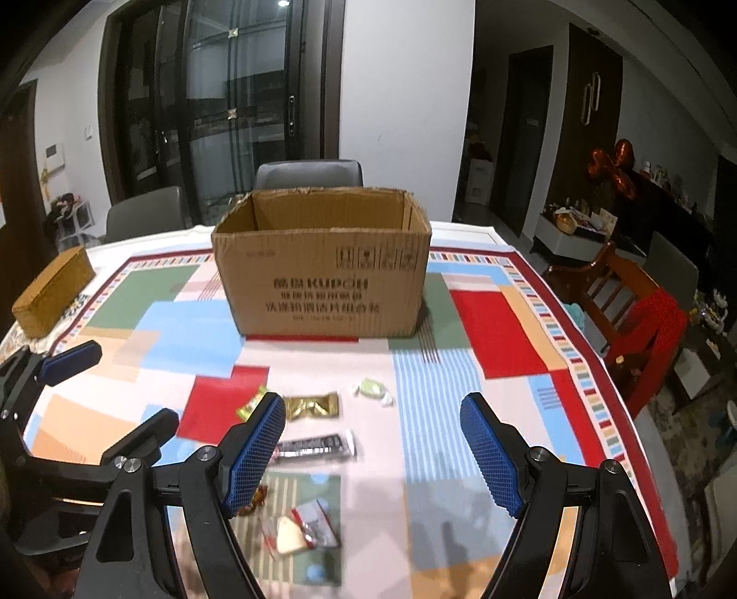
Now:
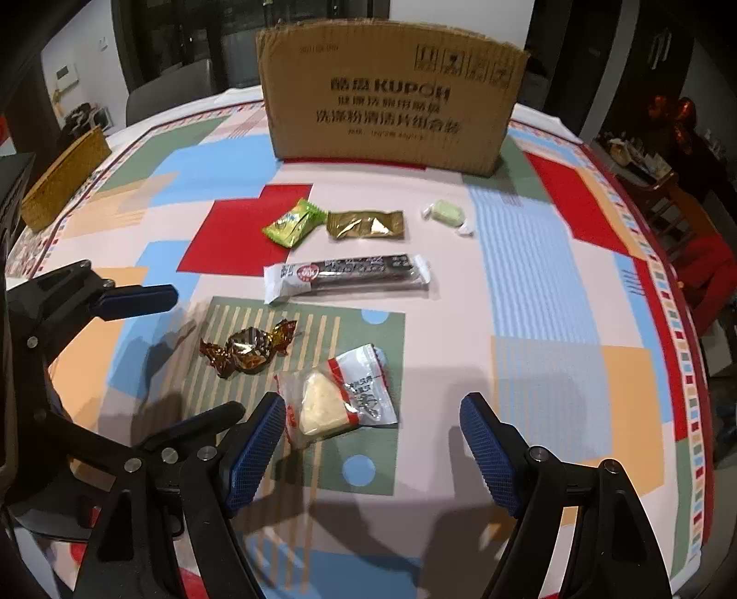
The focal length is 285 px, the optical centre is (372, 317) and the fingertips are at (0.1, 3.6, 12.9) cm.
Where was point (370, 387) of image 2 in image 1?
[318, 525]
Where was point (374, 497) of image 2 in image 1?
[329, 588]
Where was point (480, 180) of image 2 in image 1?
[404, 342]
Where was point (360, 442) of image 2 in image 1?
[316, 557]
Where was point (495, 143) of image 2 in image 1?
[412, 311]
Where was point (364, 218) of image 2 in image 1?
[308, 403]
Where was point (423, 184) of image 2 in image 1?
[355, 359]
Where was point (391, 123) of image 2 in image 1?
[325, 311]
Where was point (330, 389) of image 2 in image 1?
[294, 527]
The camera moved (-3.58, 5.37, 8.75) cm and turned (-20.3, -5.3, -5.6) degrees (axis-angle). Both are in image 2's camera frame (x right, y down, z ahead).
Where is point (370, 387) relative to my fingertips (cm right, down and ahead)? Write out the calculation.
In image 1: (318, 525)
Lens distortion: too large to triangulate
Depth ≈ 14.2 cm
Right of the camera = (x - centre x) * depth / focal length = (370 - 372) * 14.2 / 285 = -0.1 cm
Down from the camera = (y - centre y) * depth / focal length = (387 - 317) * 14.2 / 285 = 3.5 cm
From the fingertips = (right, down, depth) - fingertips = (-0.1, 3.5, 14.2) - (0.1, 3.6, 12.9) = (-0.2, -0.1, 1.3) cm
If I closed now, would that point be between the fingertips? maybe
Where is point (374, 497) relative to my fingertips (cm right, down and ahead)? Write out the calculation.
In image 1: (329, 588)
Lens distortion: too large to triangulate
Depth ≈ 12.4 cm
Right of the camera ≈ 0.1 cm
Down from the camera ≈ 9.2 cm
From the fingertips = (right, down, depth) - fingertips = (0.1, 9.2, 12.4) - (0.1, 3.6, 12.9) = (0.0, 5.6, -0.5) cm
If I closed now, would that point be between the fingertips? no
